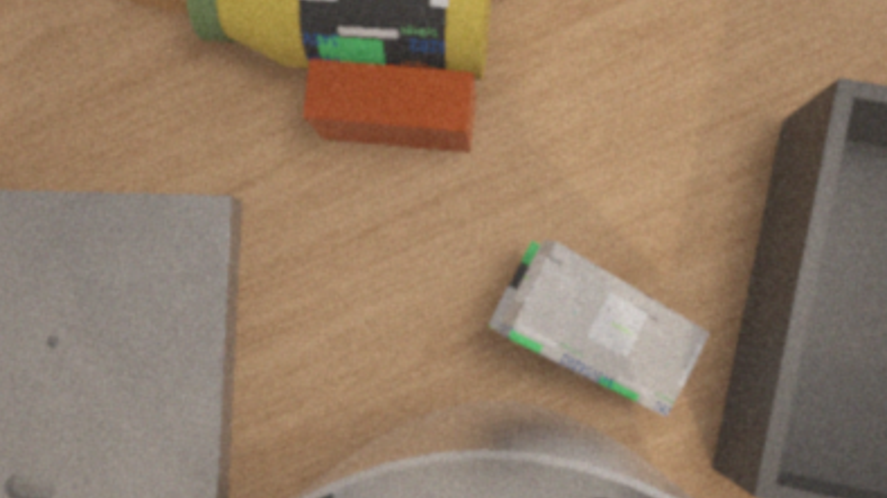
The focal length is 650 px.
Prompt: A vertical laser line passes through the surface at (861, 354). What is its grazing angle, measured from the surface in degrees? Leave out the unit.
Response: 90

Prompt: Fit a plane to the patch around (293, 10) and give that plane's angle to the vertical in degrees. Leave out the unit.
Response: 66

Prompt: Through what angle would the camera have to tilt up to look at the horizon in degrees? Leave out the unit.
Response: 81

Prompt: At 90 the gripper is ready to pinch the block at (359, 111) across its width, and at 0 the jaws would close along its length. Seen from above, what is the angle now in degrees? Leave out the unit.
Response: 6

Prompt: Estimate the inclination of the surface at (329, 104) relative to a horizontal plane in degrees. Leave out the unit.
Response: 0

